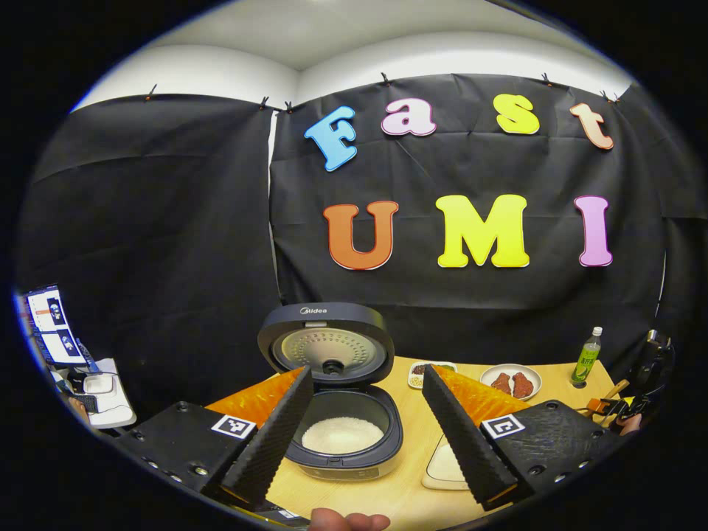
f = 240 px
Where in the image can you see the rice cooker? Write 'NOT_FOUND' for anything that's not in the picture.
(346, 431)
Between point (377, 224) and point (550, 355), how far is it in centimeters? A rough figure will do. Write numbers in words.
ninety-two centimetres
